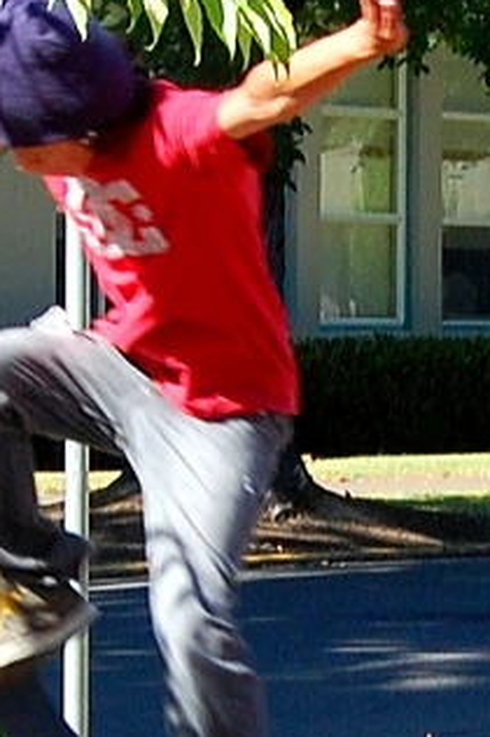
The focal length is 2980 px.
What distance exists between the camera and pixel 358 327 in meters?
31.2

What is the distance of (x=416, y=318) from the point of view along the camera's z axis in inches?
1251

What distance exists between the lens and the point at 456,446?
3017 cm

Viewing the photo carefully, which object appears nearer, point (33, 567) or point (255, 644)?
point (33, 567)

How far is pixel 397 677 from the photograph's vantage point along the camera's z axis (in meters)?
14.0

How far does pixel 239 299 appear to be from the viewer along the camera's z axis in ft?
15.8

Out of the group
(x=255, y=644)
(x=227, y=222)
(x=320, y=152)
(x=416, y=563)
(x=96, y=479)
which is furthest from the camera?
(x=320, y=152)

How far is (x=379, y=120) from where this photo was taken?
31726 millimetres

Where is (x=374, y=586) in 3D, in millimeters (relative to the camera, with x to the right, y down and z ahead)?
(786, 1323, 18068)

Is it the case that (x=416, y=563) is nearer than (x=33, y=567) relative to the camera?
No

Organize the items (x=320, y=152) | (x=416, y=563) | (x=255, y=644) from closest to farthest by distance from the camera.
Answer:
(x=255, y=644)
(x=416, y=563)
(x=320, y=152)

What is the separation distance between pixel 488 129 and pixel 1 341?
91.9ft

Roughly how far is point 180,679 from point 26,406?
521 millimetres

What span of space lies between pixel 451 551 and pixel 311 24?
12.3 ft

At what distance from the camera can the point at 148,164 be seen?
4.73m

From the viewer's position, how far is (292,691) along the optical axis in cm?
1352

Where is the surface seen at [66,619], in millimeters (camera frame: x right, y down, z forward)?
(-305, 429, 5081)

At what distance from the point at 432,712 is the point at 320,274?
18.3 meters

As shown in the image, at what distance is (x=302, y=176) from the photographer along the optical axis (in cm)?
3072

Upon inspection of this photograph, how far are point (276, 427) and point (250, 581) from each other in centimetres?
1338

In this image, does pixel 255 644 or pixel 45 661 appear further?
pixel 255 644

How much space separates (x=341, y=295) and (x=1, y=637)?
2642cm

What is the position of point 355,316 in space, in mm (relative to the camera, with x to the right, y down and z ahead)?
(1164, -550, 31480)
